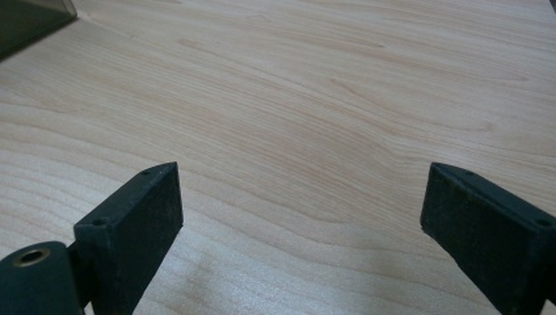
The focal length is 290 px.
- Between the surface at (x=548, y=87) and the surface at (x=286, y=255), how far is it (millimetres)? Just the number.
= 208
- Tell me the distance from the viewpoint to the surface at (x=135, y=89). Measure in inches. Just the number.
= 6.8
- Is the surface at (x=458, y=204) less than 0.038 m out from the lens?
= Nope
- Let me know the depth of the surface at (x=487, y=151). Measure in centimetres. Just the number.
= 15.0
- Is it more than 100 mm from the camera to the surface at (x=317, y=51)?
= Yep
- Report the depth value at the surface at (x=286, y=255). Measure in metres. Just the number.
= 0.113
